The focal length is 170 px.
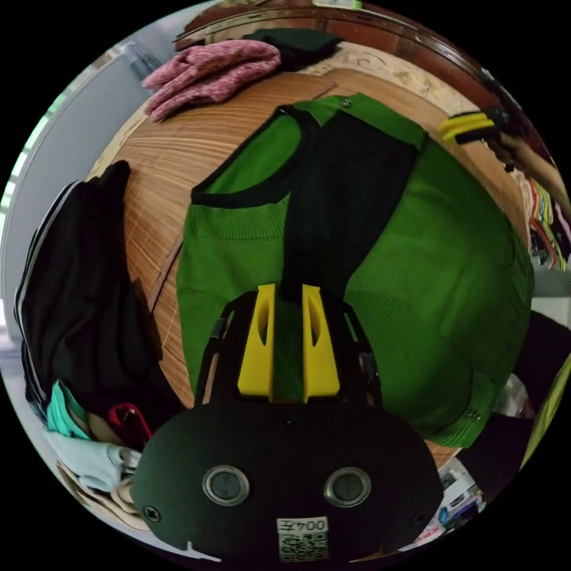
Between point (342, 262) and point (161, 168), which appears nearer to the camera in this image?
point (342, 262)

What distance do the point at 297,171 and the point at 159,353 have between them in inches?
13.04

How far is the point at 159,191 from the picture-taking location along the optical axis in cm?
21.4

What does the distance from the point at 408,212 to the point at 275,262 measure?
19.1 cm

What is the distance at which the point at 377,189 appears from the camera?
17.4cm

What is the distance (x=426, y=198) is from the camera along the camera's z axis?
17.2cm

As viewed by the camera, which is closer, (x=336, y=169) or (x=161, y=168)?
(x=336, y=169)

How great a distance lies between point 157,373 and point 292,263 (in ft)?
0.881

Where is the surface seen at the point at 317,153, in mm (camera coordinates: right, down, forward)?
(40, -188, 181)

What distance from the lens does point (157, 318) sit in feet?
0.687

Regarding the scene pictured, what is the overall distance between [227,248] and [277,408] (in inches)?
7.20

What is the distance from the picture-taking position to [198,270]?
0.628ft

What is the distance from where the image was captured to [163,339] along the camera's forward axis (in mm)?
208

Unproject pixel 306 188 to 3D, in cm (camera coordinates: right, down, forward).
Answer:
(2.3, -12.2, 17.6)

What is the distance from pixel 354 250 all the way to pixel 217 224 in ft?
0.558

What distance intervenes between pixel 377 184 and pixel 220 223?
210 millimetres

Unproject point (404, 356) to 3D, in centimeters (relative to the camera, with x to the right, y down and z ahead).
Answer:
(15.1, 8.4, 17.5)

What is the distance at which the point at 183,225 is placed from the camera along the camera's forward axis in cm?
20.3

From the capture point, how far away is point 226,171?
0.193 meters

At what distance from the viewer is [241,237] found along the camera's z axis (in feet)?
0.634
